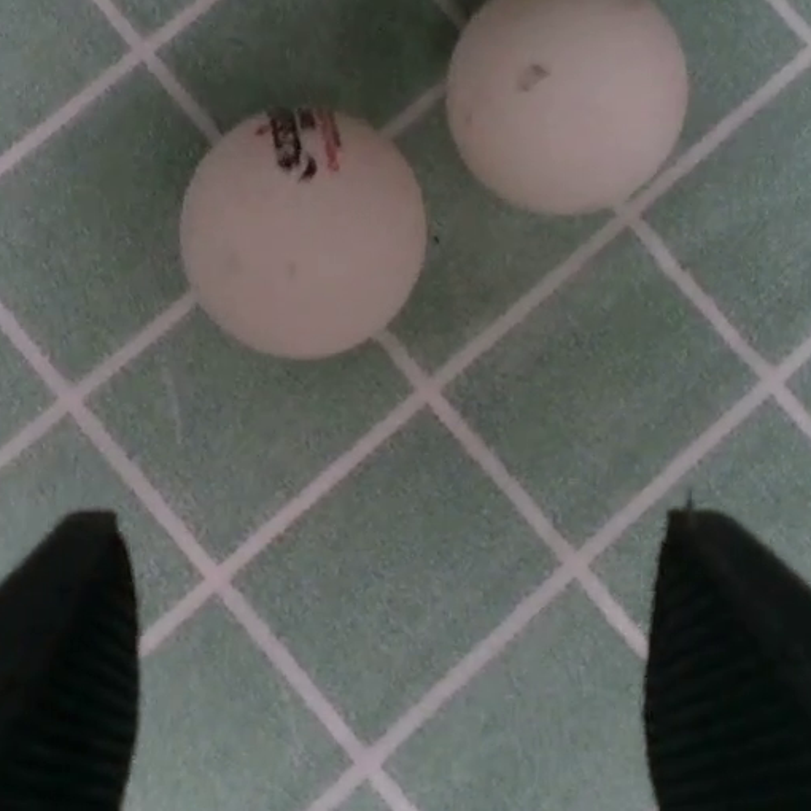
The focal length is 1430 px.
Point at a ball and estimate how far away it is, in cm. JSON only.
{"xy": [301, 225], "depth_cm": 21.2}
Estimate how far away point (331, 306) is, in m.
0.216
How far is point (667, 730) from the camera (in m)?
0.113
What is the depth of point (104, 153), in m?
0.252
